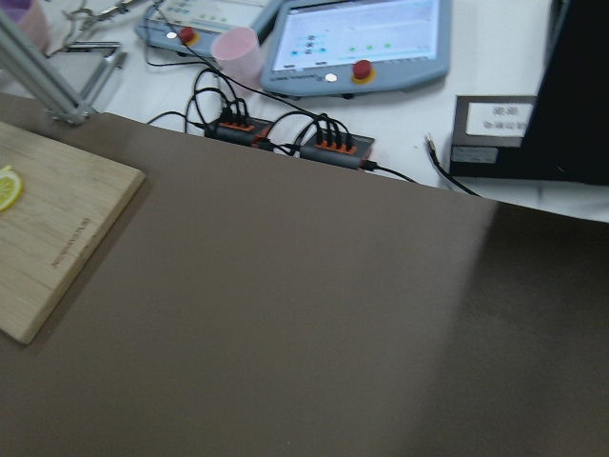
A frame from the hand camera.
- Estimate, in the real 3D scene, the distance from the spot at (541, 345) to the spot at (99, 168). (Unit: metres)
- About 0.548 metres
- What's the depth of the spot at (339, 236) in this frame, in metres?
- About 0.468 metres
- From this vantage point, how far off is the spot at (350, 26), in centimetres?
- About 72.8 centimetres
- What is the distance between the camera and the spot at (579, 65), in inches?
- About 12.4 inches
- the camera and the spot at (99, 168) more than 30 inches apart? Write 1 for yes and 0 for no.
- 0
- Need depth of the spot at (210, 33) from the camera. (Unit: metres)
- About 0.807 metres
